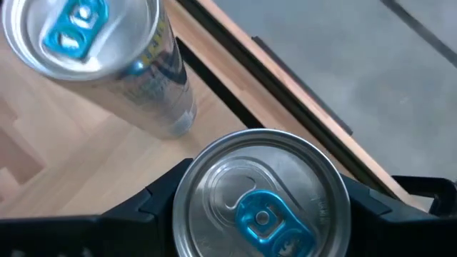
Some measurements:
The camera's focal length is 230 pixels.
- What is the current distance between the fingertips and the silver can at [260, 196]?
- My estimate: 38 mm.
